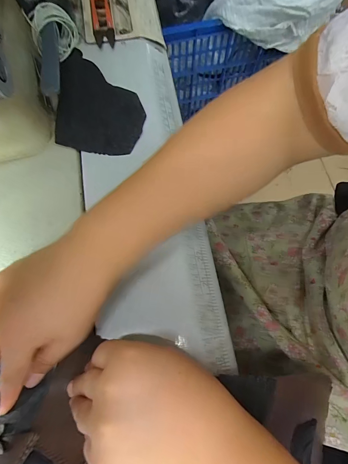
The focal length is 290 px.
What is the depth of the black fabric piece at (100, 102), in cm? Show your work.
Edges: (78, 48), (78, 151)
Actual span ≈ 11.8 cm
Apparent span = 151 − 48 = 103 px
Depth = focal length × actual span / apparent span = 290 × 11.8 / 103 = 33.2 cm
